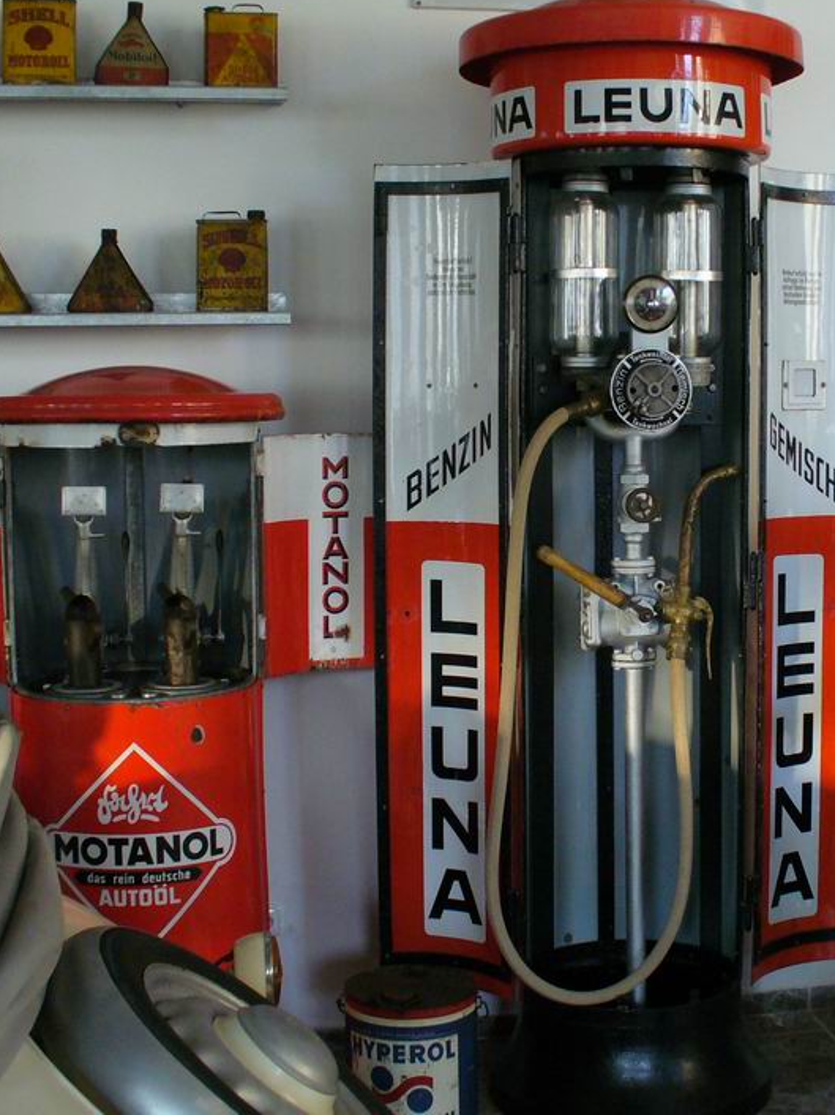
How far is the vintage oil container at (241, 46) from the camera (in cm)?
356.7
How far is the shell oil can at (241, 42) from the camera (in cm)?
356.7
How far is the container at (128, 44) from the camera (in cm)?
351.9
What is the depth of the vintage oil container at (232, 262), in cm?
359.9
